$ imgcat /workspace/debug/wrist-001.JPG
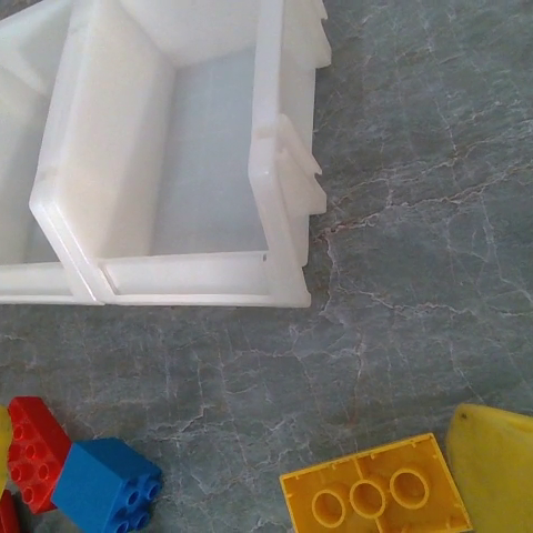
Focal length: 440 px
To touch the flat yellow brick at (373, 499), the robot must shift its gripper 2.2 inches right, 3.2 inches down and 1.6 inches forward.
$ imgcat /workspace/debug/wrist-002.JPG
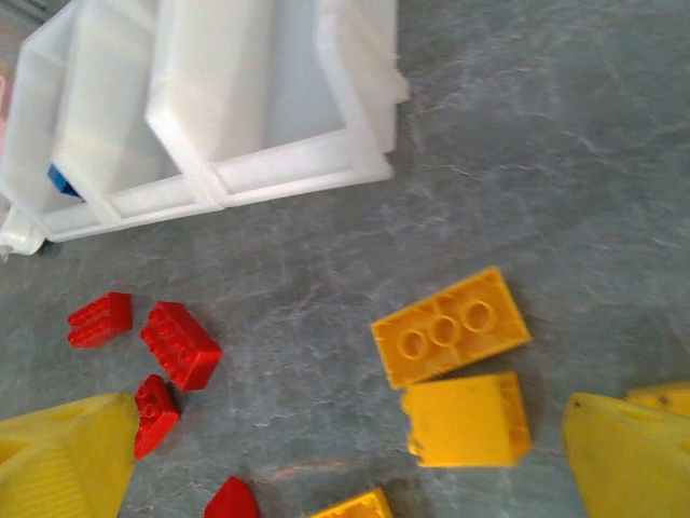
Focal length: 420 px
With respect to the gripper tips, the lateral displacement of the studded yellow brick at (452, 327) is 1.8 inches right.
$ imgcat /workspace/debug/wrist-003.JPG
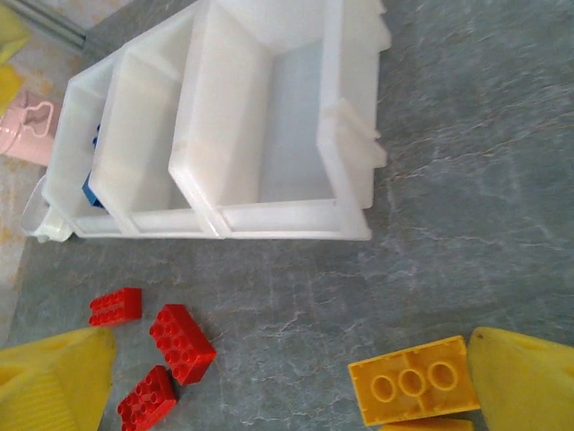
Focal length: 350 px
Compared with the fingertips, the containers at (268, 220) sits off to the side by 0.6 inches left.
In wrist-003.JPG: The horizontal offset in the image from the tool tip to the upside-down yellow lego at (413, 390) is 2.5 inches right.
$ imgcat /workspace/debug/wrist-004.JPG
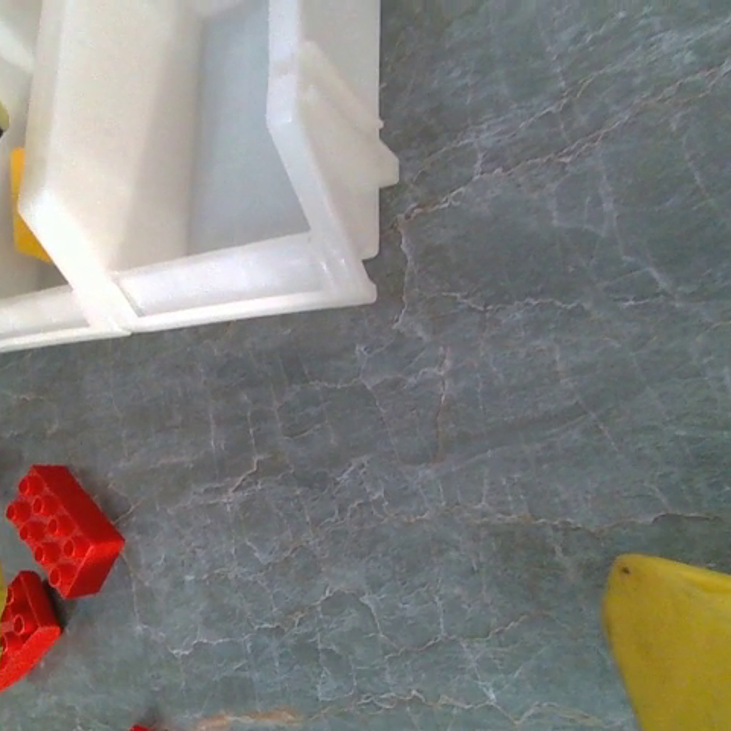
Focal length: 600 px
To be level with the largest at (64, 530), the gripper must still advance 5.7 inches.
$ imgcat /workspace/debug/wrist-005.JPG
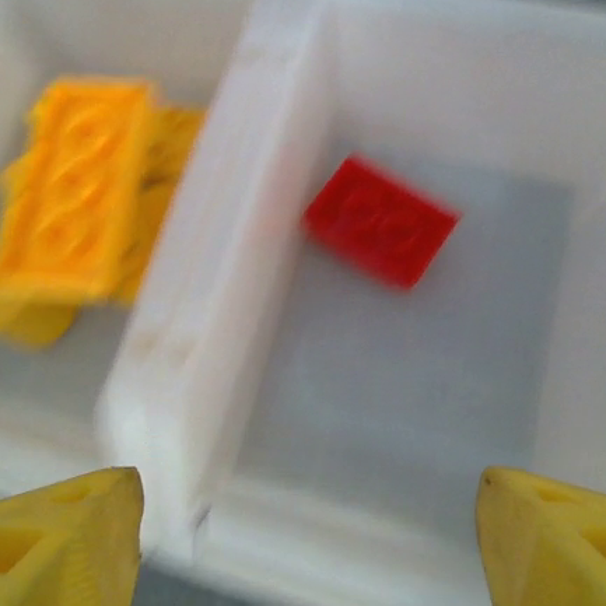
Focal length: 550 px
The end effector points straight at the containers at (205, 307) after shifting 1.0 inches left and 0.4 inches up.
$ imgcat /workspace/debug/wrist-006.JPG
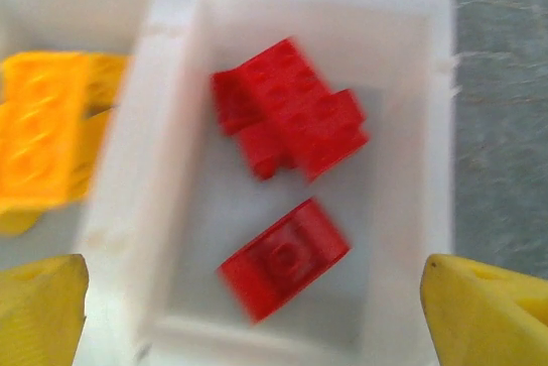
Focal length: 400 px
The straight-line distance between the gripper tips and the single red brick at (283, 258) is 3.9 inches.
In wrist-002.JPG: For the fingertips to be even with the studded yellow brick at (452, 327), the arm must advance 3.3 inches.
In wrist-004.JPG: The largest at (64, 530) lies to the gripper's left.
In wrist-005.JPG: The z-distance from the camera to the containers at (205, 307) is 5.3 inches.
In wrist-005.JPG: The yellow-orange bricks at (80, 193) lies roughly 4.1 inches from the fingertips.
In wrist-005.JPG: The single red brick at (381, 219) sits 4.9 inches from the gripper's fingertips.
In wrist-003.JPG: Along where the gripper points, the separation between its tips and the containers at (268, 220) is 5.5 inches.
